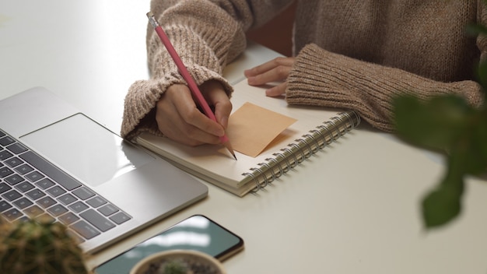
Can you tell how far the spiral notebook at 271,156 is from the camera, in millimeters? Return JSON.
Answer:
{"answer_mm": 1078}
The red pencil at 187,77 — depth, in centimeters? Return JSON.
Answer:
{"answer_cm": 112.9}
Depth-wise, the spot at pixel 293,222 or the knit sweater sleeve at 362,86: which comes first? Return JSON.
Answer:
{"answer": "spot at pixel 293,222"}
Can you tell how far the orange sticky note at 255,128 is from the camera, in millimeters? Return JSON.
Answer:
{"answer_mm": 1131}
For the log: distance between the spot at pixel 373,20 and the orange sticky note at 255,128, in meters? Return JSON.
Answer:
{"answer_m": 0.287}
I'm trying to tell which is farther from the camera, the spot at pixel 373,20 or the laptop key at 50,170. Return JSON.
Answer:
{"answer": "spot at pixel 373,20"}
